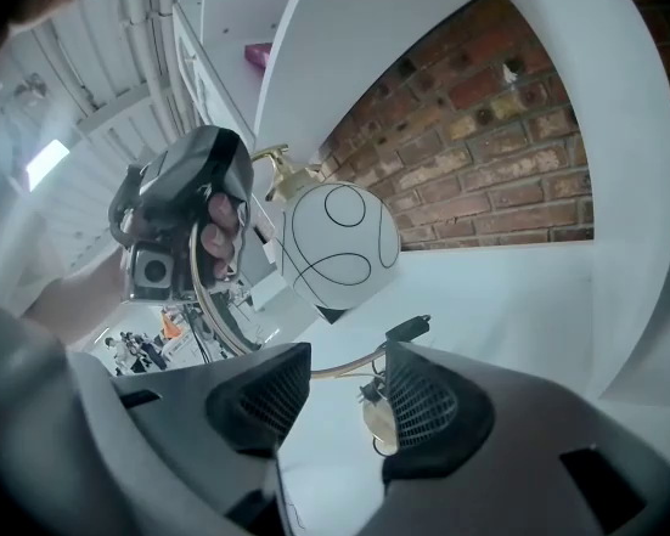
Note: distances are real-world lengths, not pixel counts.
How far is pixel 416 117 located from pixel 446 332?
47.8 cm

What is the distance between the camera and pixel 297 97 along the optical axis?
228mm

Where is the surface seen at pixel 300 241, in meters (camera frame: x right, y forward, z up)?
(-0.027, 0.144, 0.021)

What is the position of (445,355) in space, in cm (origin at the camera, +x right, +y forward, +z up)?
(5.1, 7.4, -4.2)

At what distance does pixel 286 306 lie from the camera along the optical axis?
1455 mm

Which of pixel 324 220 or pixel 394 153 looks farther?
pixel 394 153

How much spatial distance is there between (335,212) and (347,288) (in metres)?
0.063

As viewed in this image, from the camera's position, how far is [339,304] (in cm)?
16.0

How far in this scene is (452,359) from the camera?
0.069m

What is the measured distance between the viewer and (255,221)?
2.314m

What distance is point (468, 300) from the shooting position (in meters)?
0.342

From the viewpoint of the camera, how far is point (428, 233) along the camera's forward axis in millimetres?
511

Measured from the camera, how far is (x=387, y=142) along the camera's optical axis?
1.360ft

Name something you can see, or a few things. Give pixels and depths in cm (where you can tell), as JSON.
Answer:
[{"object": "white globe", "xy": [339, 244], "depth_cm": 14.1}, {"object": "thin cord", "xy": [336, 370]}]

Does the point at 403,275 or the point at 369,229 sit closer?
the point at 369,229

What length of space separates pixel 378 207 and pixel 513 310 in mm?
338

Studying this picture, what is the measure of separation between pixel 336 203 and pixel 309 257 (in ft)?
0.158
